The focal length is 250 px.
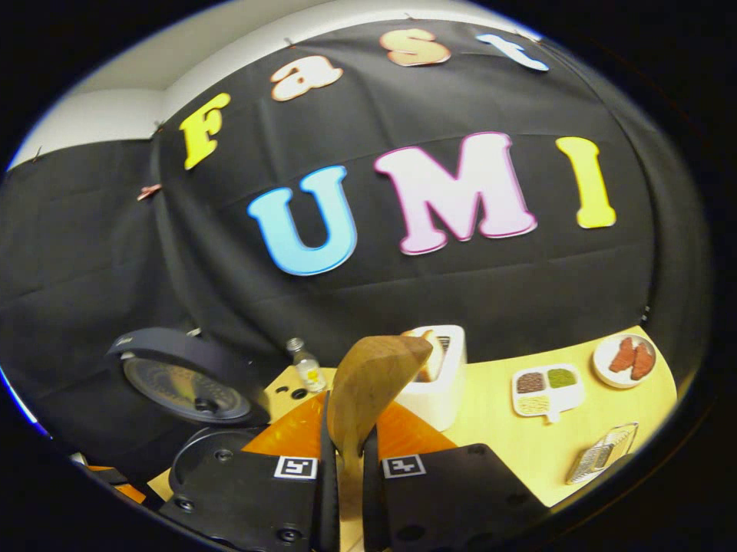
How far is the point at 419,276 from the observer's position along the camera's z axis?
61.7 cm

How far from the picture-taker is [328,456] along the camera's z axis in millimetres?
65

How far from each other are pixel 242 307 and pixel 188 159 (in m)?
0.69

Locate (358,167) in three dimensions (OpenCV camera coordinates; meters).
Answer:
(-0.021, -0.316, 0.576)

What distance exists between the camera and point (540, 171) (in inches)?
18.28

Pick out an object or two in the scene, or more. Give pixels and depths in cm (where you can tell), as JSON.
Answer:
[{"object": "wooden spoon", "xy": [375, 376], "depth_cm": 7.4}, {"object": "yellow table", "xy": [498, 437], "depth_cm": 30.4}, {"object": "wire rack", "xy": [602, 452]}, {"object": "small bottle", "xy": [308, 369], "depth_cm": 55.3}, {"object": "cooker lid", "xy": [187, 376], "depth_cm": 23.0}, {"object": "white toaster", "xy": [444, 387], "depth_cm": 32.9}]

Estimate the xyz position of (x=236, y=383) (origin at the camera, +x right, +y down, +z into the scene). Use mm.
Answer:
(-150, 141, 228)

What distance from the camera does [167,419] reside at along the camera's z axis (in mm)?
339

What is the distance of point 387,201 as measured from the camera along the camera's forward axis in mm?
586

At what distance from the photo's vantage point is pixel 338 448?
0.245 feet

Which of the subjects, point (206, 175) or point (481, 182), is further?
point (206, 175)

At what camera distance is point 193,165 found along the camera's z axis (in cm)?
65.1

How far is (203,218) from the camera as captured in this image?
2.325 feet

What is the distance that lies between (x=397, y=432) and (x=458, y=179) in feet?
1.96

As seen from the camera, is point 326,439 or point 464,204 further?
point 464,204

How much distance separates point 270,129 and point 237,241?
434 mm

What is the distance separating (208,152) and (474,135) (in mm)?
857
